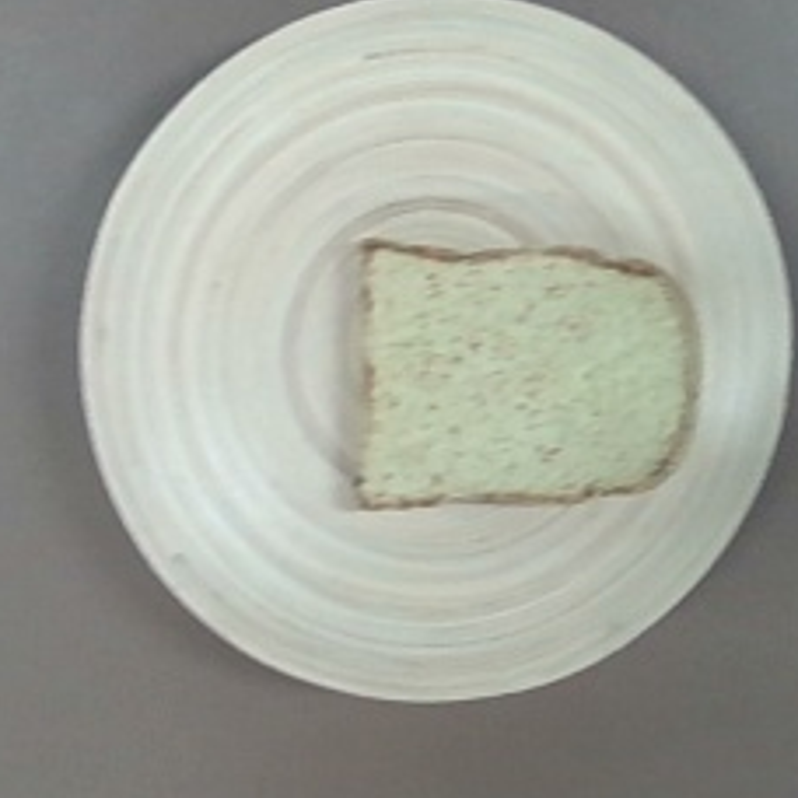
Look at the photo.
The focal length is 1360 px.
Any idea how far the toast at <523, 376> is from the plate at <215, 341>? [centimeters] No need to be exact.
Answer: 14 cm
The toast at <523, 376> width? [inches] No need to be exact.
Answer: 6 in
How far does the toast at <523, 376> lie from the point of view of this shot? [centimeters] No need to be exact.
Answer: 60 cm
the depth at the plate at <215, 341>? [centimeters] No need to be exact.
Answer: 60 cm
